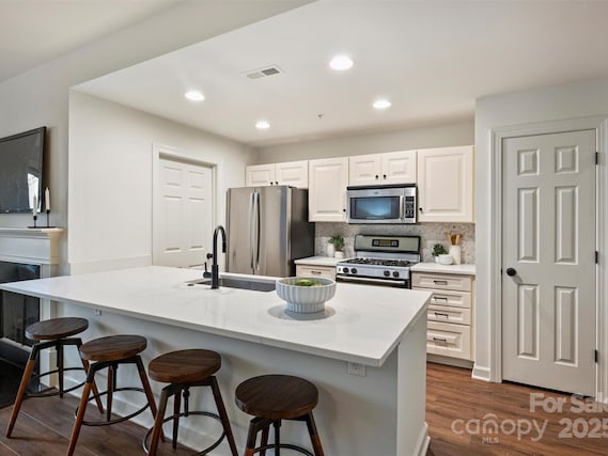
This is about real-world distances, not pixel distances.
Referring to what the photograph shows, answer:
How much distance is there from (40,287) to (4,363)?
70.5 inches

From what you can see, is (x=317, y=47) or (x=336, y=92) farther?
(x=336, y=92)

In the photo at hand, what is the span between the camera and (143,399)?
217cm

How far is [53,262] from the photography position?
2.66 meters

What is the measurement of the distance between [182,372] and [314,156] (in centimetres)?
347

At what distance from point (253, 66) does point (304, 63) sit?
351mm

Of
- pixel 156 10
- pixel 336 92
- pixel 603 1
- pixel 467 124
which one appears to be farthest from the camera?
pixel 467 124

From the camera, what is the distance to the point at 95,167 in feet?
9.32

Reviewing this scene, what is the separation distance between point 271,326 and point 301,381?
30 centimetres

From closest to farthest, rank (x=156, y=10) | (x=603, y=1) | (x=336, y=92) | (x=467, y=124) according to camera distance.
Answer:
1. (x=603, y=1)
2. (x=156, y=10)
3. (x=336, y=92)
4. (x=467, y=124)

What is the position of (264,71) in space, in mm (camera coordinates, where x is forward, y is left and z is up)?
(2415, 280, 1112)

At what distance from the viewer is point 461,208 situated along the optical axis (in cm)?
337

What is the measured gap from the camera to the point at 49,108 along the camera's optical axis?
281 centimetres

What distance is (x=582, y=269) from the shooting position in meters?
2.60

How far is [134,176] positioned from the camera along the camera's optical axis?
3.17 metres

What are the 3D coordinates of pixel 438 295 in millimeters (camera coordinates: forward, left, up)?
(3190, -1246, -622)

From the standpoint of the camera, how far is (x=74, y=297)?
1.87m

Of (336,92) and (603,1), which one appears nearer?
(603,1)

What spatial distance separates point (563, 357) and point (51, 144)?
4409 millimetres

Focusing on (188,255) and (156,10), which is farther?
(188,255)

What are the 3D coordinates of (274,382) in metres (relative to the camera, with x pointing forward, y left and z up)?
(1.48, 0.13, -0.67)

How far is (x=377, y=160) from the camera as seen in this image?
12.4 ft

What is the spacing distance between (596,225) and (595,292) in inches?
19.2
